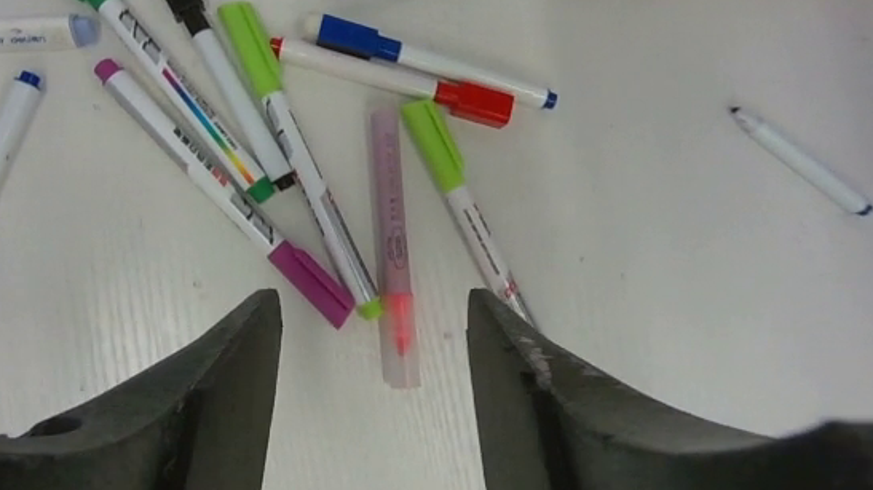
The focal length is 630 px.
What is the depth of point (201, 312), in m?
0.248
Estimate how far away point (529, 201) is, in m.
0.273
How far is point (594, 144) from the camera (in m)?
0.280
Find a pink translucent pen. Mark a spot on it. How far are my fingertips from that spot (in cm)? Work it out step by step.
Where the fingertips would meet: pixel (371, 304), depth ≈ 14.9 cm
Pink translucent pen: pixel (398, 337), depth ≈ 25.5 cm
Forward = object depth - fingertip depth = 25.5 - 14.9 = 10.6 cm
Right of the fingertips ≈ 0.9 cm
Down from the fingertips ≈ 2.7 cm
Distance = √(forward² + right² + down²) = √(10.6² + 0.9² + 2.7²) = 11.0 cm
